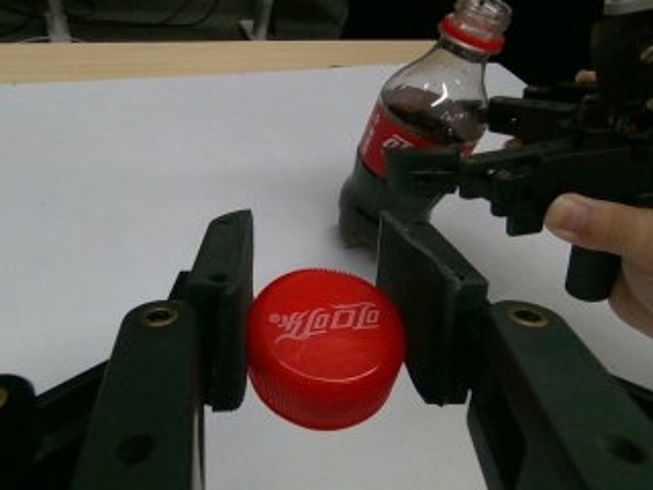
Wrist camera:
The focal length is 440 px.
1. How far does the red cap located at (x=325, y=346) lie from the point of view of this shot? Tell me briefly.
Approximately 8.7 centimeters.
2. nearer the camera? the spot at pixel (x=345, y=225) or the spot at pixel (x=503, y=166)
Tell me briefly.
The spot at pixel (x=503, y=166), I think.
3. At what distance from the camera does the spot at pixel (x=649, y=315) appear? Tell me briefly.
23.2 centimeters from the camera.
